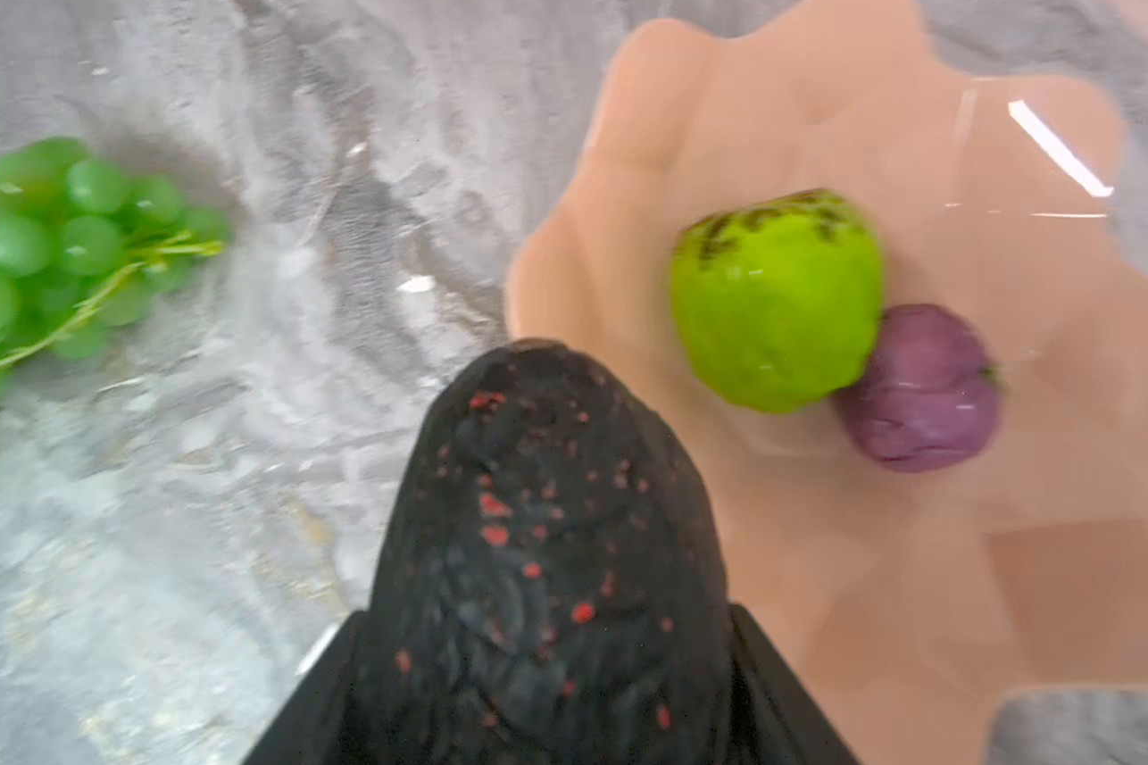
Question: I'd like to know the width of the bumpy lime-green ball seen at (x=777, y=268). Roughly is fine. Reply in plain English.
Answer: The real-world width of the bumpy lime-green ball seen at (x=777, y=268) is close to 3 inches.

Question: Estimate, in the real 3D scene, the distance from the purple ball seen at (x=919, y=412) to the bumpy lime-green ball seen at (x=777, y=268). Roughly is fine. Reply in plain English.
Answer: Between the purple ball seen at (x=919, y=412) and the bumpy lime-green ball seen at (x=777, y=268), the distance is 3 inches.

Question: What's the z-distance of the purple ball seen at (x=919, y=412) from the camera? Roughly is fine. Reply in plain English.
Answer: Seen from the camera, the purple ball seen at (x=919, y=412) lies at a depth of 8 inches.

